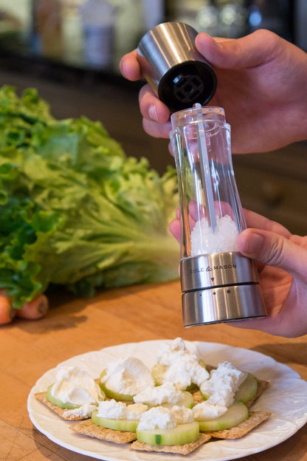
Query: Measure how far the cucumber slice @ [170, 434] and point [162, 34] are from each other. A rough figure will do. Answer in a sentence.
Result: The distance of the cucumber slice @ [170, 434] from point [162, 34] is about 263 mm.
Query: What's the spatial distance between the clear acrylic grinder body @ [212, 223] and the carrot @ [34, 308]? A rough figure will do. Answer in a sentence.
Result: From the clear acrylic grinder body @ [212, 223] to the carrot @ [34, 308] it is 226 mm.
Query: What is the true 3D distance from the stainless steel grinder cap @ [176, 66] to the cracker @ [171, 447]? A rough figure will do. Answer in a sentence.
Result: distance from the stainless steel grinder cap @ [176, 66] to the cracker @ [171, 447] is roughly 240 mm
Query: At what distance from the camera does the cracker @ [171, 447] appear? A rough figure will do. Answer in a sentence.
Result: The estimated depth of the cracker @ [171, 447] from the camera is 530 mm.
